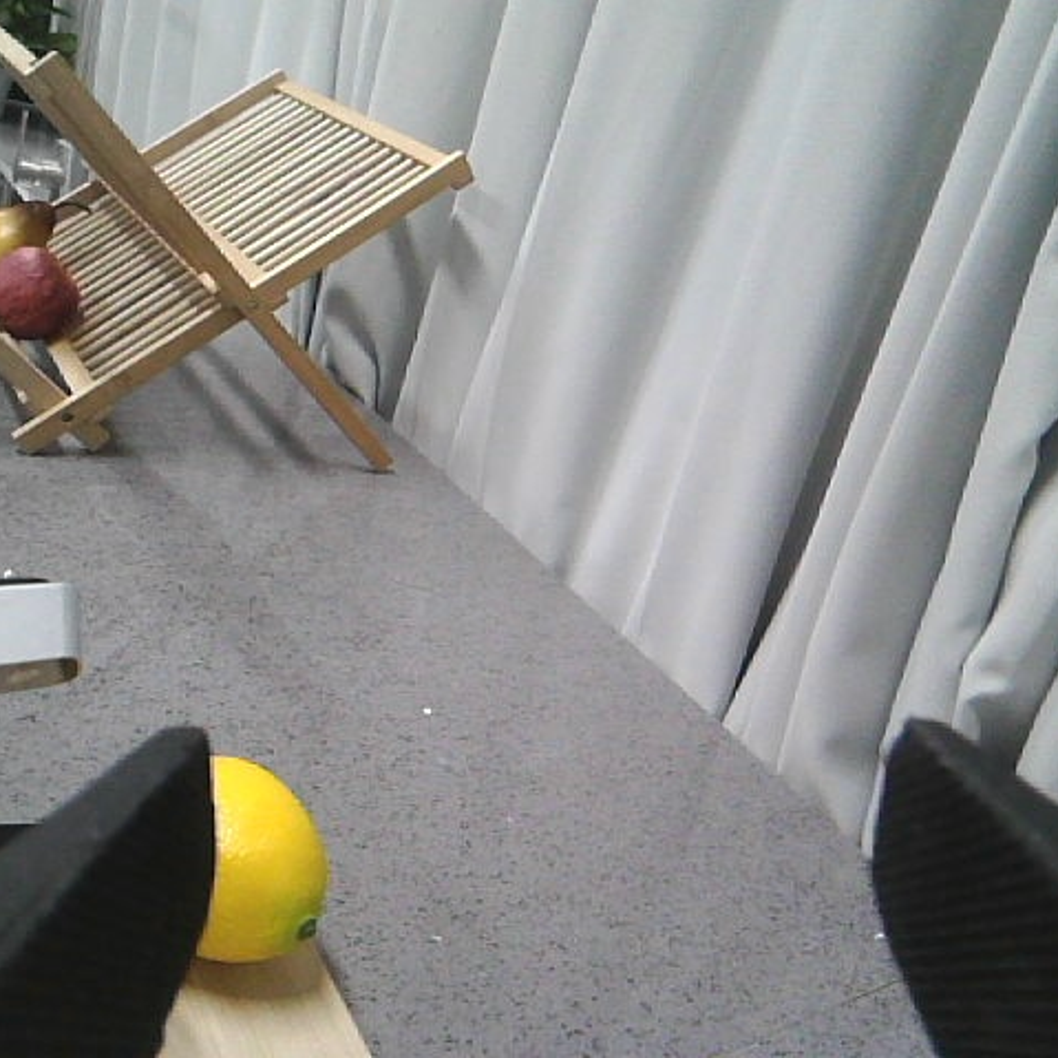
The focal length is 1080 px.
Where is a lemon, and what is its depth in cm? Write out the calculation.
Position in the image: (274, 869)
Edges: (259, 960), (274, 775)
Size in pixels = √((274 − 259)² + (960 − 775)²) = 186 px
Actual size ≈ 6.4 cm
Distance from the camera = focal length × actual size / size in pixels = 1080 × 6.4 / 186 = 37.2 cm
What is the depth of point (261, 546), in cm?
75.5
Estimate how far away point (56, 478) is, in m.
0.76
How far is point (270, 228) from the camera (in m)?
0.90
